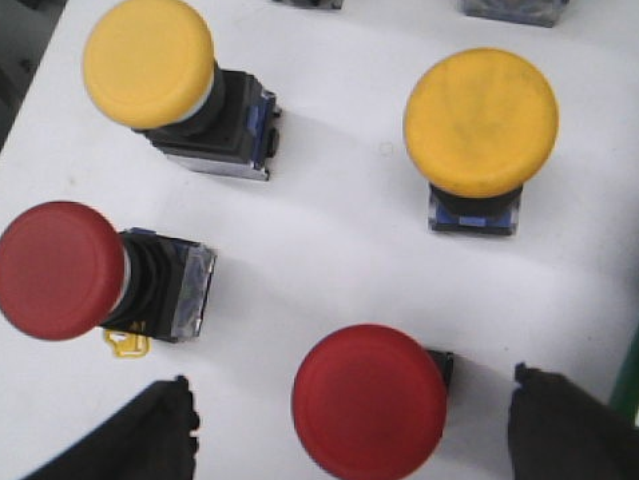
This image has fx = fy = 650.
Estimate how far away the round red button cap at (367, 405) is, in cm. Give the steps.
True span ≈ 3.7 cm
Edges: (293, 405), (445, 405)
Span in pixels = 445 - 293 = 152 px
Distance from the camera = focal length × true span / span in pixels = 650 × 3.7 / 152 = 15.8 cm
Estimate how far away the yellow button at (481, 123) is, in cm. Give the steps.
True span ≈ 3.8 cm
Edges: (404, 123), (558, 123)
Span in pixels = 558 - 404 = 154 px
Distance from the camera = focal length × true span / span in pixels = 650 × 3.8 / 154 = 16.0 cm
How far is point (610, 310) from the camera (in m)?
0.22
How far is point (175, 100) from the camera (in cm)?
17.8
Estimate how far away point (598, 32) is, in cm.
23.6
